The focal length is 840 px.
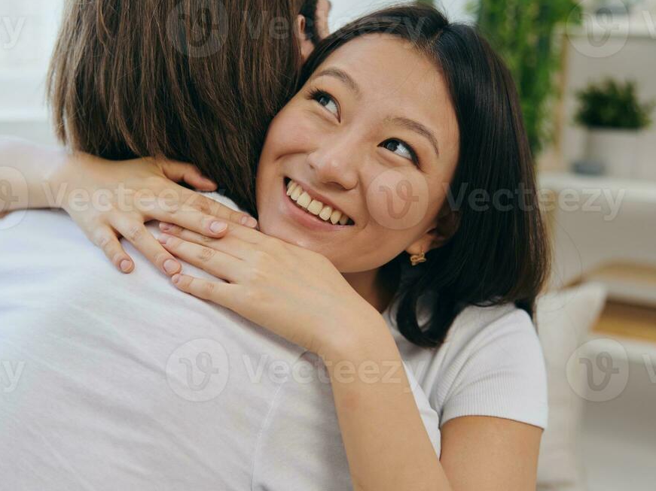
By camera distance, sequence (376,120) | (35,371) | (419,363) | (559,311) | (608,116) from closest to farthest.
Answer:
(35,371)
(376,120)
(419,363)
(559,311)
(608,116)

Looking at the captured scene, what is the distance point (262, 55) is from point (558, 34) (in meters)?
1.64

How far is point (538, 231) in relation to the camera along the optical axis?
107cm

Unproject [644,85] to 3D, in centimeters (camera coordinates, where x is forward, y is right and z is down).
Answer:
(259, 94, -48)

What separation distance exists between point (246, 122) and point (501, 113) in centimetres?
29

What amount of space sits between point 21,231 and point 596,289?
1.38 meters

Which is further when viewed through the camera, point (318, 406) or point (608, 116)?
point (608, 116)

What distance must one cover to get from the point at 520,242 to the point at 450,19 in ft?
0.96

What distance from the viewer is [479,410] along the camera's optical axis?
3.13ft

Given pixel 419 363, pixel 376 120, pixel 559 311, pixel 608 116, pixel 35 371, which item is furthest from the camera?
pixel 608 116

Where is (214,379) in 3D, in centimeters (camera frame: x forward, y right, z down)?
(72, -10, 12)

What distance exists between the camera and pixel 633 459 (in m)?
2.49

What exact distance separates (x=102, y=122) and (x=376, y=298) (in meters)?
0.46

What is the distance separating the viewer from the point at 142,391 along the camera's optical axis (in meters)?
0.72

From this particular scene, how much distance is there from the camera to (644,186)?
2.26 m

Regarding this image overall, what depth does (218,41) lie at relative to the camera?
0.88 meters

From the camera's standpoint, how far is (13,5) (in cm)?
205

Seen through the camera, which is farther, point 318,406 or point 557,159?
point 557,159

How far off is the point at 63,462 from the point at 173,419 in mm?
102

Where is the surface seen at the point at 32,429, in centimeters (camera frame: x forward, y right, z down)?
(72, -26, 16)

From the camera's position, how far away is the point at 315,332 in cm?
76

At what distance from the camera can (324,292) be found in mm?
803
